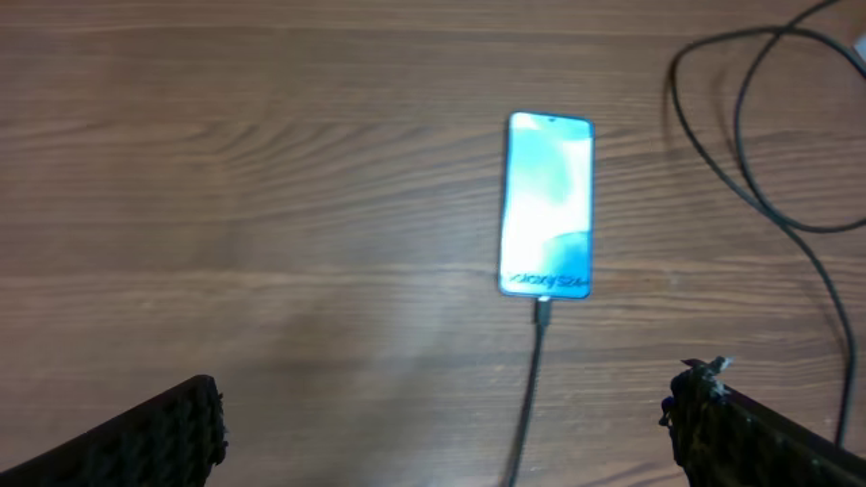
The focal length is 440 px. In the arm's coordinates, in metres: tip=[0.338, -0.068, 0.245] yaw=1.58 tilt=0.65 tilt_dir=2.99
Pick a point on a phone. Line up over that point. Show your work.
Phone: pixel (545, 249)
Going straight down, the gripper lands at: (393, 347)
Gap right in the image ≈ 0.123 m
Gap up in the image ≈ 0.079 m
Image right, in the arm's axes = (cos(yaw), sin(yaw)) = (cos(1.58), sin(1.58)) = (-0.009, 1.000)
Image up, in the arm's axes = (-sin(yaw), cos(yaw)) = (-1.000, -0.009)
Move = gap right · image right + gap up · image up = 0.123 · (-0.009, 1.000) + 0.079 · (-1.000, -0.009) = (-0.080, 0.122) m
Target = tip + move = (0.338, -0.068) + (-0.080, 0.122) = (0.258, 0.054) m
Length of the move = √((-0.080)² + 0.122²) = 0.146 m
Lined up before the move (within 0.02 m)? 0.146 ≥ 0.02, so no
